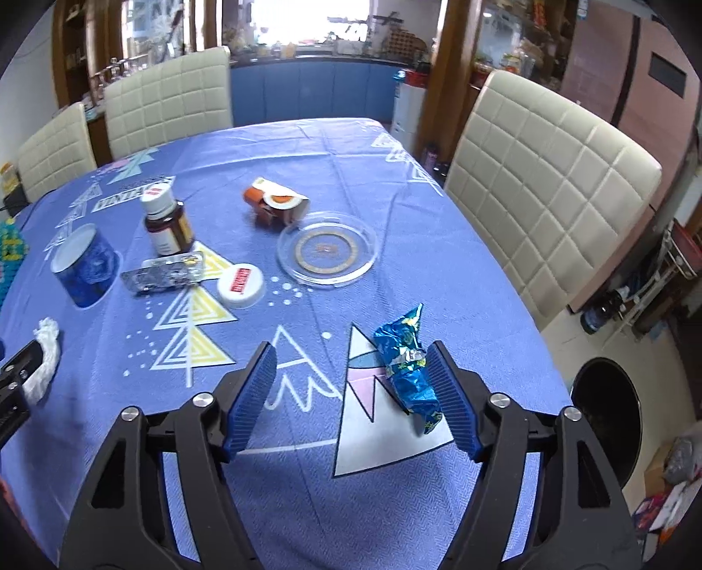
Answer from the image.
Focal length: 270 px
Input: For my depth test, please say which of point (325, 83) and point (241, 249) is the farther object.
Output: point (325, 83)
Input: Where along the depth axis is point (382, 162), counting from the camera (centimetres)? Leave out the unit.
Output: 37.6
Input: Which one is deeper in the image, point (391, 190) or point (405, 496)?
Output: point (391, 190)
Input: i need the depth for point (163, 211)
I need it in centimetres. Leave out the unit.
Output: 19.7
